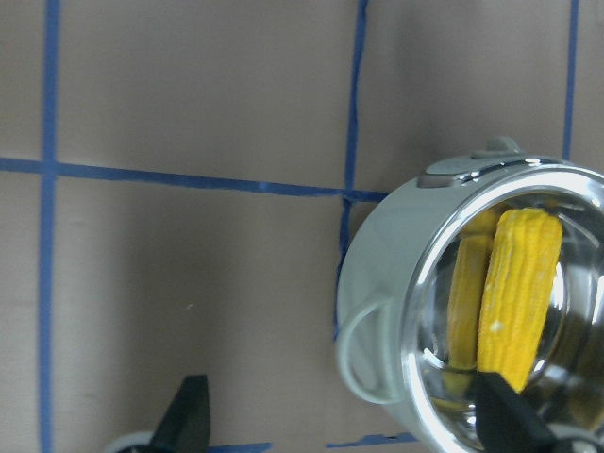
Is the corn at (527, 243) inside 40cm of the manipulator's finger tips?
yes

